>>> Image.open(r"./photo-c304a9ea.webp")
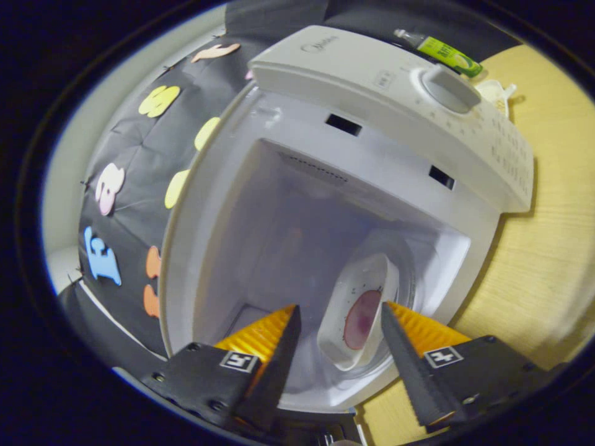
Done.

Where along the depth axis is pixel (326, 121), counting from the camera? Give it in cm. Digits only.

11.0

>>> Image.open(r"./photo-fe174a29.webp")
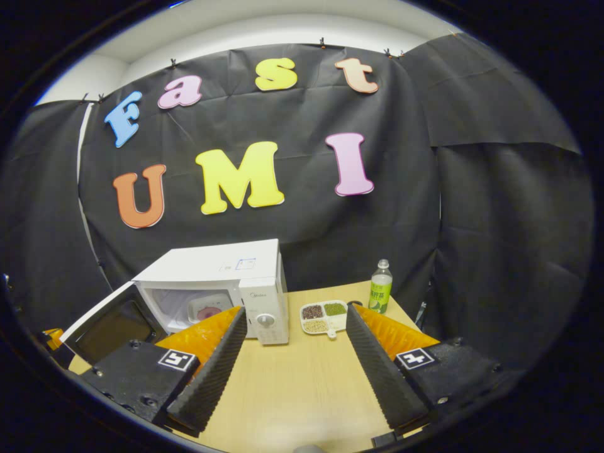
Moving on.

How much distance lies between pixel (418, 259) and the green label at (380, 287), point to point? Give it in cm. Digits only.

54.2

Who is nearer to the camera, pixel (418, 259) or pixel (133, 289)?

pixel (133, 289)

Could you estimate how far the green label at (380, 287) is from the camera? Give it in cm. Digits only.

50.1

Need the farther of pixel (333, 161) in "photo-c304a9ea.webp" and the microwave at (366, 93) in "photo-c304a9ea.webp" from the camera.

pixel (333, 161) in "photo-c304a9ea.webp"

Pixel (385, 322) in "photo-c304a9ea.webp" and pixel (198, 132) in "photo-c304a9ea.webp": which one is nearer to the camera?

pixel (385, 322) in "photo-c304a9ea.webp"

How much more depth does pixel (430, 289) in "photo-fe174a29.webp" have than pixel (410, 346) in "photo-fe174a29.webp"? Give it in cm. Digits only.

84.7

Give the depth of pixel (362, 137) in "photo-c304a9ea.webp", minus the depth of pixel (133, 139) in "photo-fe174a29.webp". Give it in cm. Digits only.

-51.3

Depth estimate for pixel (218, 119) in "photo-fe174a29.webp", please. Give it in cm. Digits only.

71.0

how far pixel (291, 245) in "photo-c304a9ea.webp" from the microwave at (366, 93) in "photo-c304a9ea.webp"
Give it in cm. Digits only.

36.3

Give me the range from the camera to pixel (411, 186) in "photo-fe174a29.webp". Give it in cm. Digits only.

81.8

